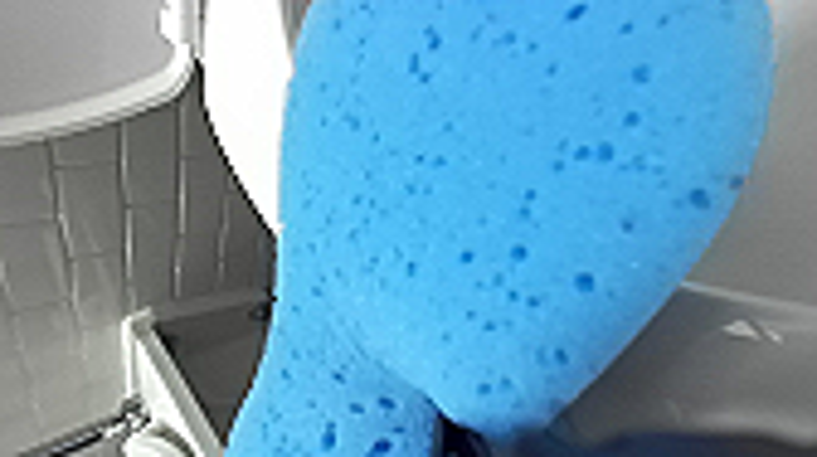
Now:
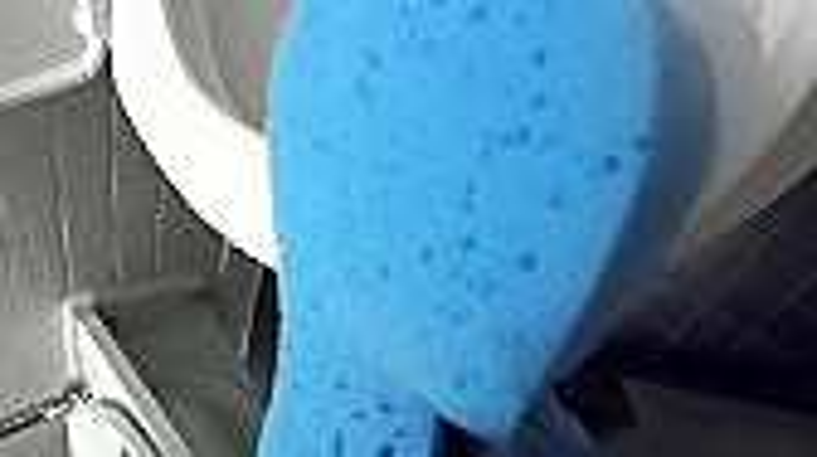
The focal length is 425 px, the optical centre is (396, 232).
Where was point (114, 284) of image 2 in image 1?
[172, 298]
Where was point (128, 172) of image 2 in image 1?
[198, 184]
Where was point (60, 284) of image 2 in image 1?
[122, 299]
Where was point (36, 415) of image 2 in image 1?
[95, 434]
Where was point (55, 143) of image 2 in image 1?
[124, 154]
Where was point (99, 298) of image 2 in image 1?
[158, 316]
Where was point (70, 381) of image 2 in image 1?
[126, 401]
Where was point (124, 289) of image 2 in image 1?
[182, 304]
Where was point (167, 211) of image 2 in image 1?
[231, 225]
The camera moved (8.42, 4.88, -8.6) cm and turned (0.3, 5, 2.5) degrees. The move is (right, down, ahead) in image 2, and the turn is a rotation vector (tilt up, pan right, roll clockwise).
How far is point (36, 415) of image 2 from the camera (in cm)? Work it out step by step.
Match in image 1: (95, 434)
Lens distortion: small
Corrected for the turn = (95, 434) rotated by (-0.3, -5, -2.5) degrees = (45, 466)
Shift in y = 466 - 415 = 51 px
Pixels from centre = 466 - 232 = 234 px
Depth = (focal length × move down - pixels from centre × move ahead) / shift = (425 × 4.88 - 234 × (-8.6)) / 51 = (2074 - (-2012.4)) / 51 = 4086.4 / 51 = 80.1 cm
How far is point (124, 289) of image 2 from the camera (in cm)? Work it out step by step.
Match in image 1: (182, 304)
Lens distortion: small
Corrected for the turn = (182, 304) rotated by (-0.3, -5, -2.5) degrees = (137, 321)
Shift in y = 321 - 289 = 32 px
Pixels from centre = 321 - 232 = 89 px
Depth = (focal length × move down - pixels from centre × move ahead) / shift = (425 × 4.88 - 89 × (-8.6)) / 32 = (2074 - (-765.4)) / 32 = 2839.4 / 32 = 88.7 cm
